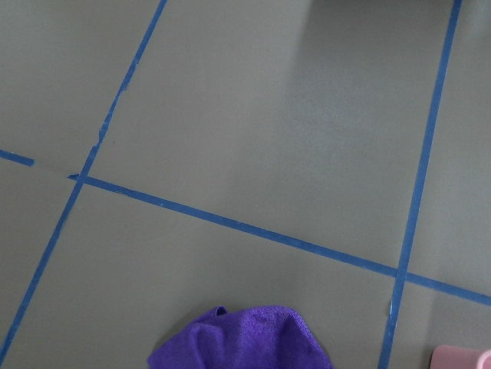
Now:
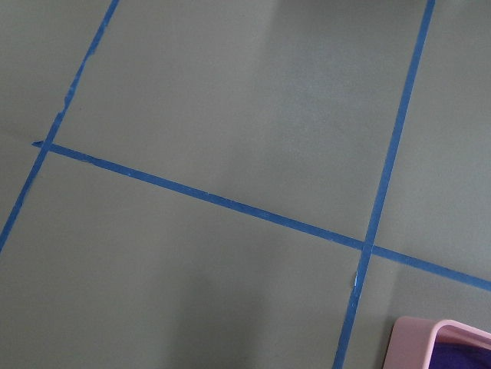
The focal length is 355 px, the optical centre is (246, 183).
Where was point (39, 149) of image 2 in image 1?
[75, 182]
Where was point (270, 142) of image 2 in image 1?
[298, 171]
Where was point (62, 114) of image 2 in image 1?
[96, 147]
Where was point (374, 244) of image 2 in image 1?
[408, 271]
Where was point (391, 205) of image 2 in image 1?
[423, 231]
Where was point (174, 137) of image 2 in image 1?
[204, 168]
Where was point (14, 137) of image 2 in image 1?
[51, 171]
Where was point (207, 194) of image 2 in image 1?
[238, 222]
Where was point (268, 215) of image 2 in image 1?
[299, 243]
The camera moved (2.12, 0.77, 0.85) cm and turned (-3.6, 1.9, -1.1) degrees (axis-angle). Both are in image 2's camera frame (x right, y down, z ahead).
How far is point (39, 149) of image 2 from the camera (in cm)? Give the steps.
In image 1: (75, 182)
Lens distortion: small
Without the rotation = (75, 182) rotated by (3.6, -1.9, 1.1) degrees = (60, 156)
Parallax in x = 60 - 39 = 21 px
Pixels from centre = 60 - 246 = -186 px
Depth = (focal length * move right - pixels from centre * move ahead) / parallax = (355 * 2.12 - (-186) * 0.85) / 21 = (752.6 - (-158.1)) / 21 = 910.7 / 21 = 43.4 cm
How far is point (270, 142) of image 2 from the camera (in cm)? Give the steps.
In image 1: (298, 171)
Lens distortion: small
Without the rotation = (298, 171) rotated by (3.6, -1.9, 1.1) degrees = (287, 150)
Parallax in x = 287 - 270 = 17 px
Pixels from centre = 287 - 246 = 41 px
Depth = (focal length * move right - pixels from centre * move ahead) / parallax = (355 * 2.12 - 41 * 0.85) / 17 = (752.6 - 34.85) / 17 = 717.75 / 17 = 42.2 cm
